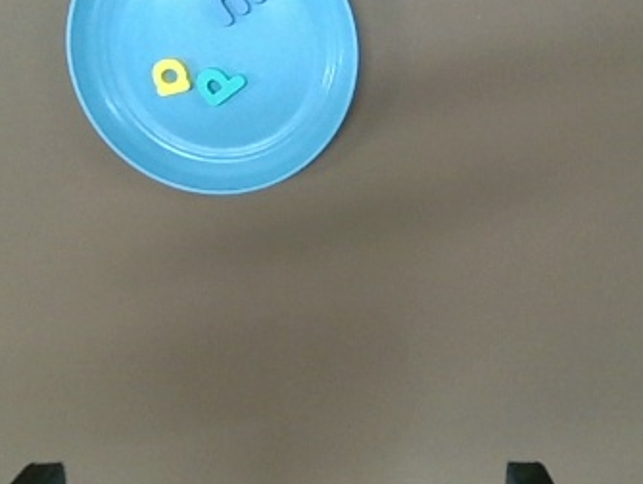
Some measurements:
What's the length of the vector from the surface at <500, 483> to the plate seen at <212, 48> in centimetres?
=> approx. 43.2 centimetres
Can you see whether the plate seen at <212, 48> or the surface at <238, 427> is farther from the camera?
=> the surface at <238, 427>
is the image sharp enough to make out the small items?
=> Yes, it's a bit soft and low-res, but the small items are still easy to make out.
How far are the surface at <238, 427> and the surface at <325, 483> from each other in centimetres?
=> approx. 9.1 centimetres
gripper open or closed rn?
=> Open, fingers wide apart
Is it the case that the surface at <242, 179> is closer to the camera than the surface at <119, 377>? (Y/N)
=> Y
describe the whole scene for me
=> A round blue plate sits at the upper left on a plain brownish-grey surface, cut off by the top edge of the frame. On it are a yellow and a teal letter-shaped piece, plus a blue piece partly cut off at the top. The rest of the surface is empty, with two dark gripper tips showing at the bottom corners.
